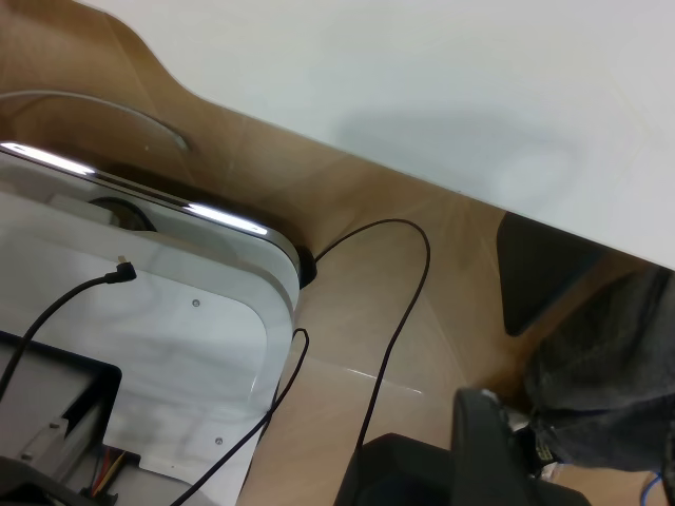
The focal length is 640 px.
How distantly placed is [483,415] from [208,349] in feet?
1.787

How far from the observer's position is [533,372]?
1140 mm

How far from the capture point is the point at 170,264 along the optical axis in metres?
0.614

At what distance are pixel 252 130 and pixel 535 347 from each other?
62.6 centimetres

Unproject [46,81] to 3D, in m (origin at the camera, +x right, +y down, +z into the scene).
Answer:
(-0.442, -0.275, 1.006)

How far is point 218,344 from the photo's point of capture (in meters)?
0.629

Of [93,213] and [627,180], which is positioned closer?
[627,180]

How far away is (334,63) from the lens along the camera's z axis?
34.9 centimetres

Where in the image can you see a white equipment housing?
(159, 317)

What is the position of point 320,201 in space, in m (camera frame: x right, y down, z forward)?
(-0.019, -0.095, 1.069)

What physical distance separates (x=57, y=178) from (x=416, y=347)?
26.06 inches

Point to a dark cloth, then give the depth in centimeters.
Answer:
[612, 391], 88.9 centimeters

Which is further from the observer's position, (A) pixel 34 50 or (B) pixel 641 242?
(A) pixel 34 50

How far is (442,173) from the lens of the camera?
364 mm

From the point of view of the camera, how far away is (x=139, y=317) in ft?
2.038

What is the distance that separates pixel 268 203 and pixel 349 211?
0.447 feet

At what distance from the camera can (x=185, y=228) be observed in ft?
2.490

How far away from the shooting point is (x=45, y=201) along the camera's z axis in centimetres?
62.5

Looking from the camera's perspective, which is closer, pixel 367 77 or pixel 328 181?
pixel 367 77
